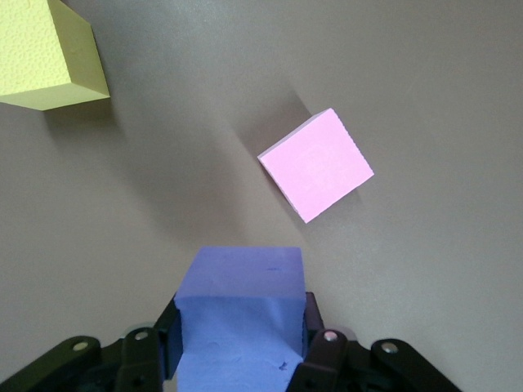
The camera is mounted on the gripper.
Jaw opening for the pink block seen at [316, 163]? 2.5 inches
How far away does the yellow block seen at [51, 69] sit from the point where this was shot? 8.3 inches
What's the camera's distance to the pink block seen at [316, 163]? 9.1 inches
